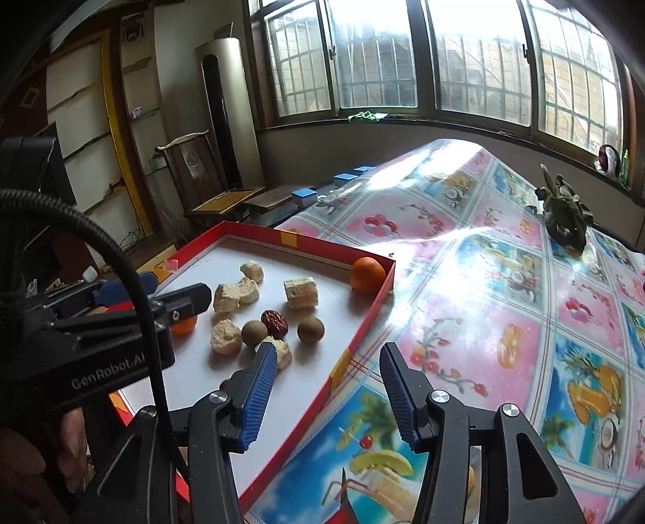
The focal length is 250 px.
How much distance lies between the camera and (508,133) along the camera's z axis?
80.7cm

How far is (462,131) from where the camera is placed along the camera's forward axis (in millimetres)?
937

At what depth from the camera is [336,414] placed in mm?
159

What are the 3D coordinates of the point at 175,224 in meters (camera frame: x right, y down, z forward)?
(-1.169, -0.485, 1.649)

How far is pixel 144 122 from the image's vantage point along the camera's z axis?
112.4 cm

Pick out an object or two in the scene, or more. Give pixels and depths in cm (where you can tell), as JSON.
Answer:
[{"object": "dark green ornament", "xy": [564, 218]}, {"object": "glossy fruit-print cloth", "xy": [504, 306], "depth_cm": 20.8}, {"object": "red-rimmed white tray", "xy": [375, 310], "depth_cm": 21.1}]

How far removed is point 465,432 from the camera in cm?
5.6

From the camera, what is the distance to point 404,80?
3.563ft

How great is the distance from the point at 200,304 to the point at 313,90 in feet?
6.808

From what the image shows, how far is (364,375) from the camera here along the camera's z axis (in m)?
0.181

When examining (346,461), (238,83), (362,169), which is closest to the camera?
(346,461)

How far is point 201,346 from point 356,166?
151.7 centimetres

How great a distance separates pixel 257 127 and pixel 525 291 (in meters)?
2.142

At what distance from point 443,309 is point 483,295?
0.181 feet

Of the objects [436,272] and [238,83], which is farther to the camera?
[238,83]

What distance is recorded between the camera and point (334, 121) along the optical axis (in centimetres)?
132.7

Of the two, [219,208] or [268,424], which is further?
[219,208]

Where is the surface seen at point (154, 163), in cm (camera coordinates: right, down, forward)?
(-125.9, -90.7, 134.8)
